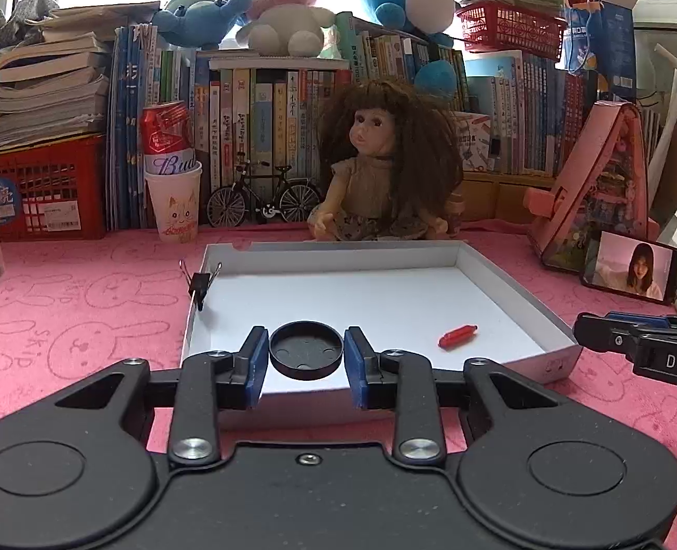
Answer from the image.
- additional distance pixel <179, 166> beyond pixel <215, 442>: 368 mm
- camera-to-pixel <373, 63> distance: 559 mm
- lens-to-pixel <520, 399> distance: 86 mm
